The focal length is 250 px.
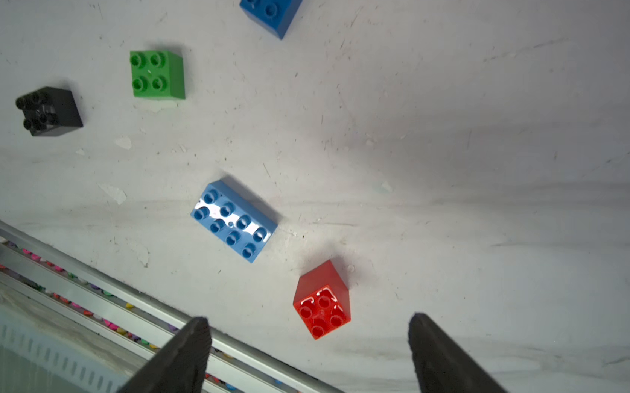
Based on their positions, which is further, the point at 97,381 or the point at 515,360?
the point at 97,381

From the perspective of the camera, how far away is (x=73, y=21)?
0.669 ft

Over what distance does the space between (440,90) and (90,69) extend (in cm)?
29.1

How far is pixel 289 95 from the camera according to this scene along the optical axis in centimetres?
20.0

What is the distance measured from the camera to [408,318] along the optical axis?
9.02 inches

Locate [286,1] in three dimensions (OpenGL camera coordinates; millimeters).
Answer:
(-20, 126, -170)

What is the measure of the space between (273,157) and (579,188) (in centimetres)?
23.4

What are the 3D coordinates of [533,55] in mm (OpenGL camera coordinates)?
(155, 94, -180)

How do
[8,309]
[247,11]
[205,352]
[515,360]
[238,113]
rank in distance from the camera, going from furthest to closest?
[8,309], [515,360], [238,113], [247,11], [205,352]

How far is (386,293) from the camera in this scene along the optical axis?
22.6cm

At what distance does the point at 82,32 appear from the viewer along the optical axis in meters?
0.205

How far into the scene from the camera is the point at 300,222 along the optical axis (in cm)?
22.1

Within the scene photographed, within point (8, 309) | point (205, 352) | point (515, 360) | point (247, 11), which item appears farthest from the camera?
point (8, 309)

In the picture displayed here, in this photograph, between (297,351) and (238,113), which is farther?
(297,351)

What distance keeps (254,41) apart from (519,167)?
223 millimetres

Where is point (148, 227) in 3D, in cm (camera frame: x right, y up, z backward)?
(-15.6, -2.7, -23.4)

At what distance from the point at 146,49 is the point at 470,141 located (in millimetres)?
270

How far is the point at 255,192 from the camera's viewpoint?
21.9 cm

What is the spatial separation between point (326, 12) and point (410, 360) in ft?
0.925

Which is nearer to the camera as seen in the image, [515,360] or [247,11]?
[247,11]

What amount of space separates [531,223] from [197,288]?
290 millimetres

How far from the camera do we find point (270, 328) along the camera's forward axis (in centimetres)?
24.4

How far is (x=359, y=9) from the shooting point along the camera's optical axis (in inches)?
7.23
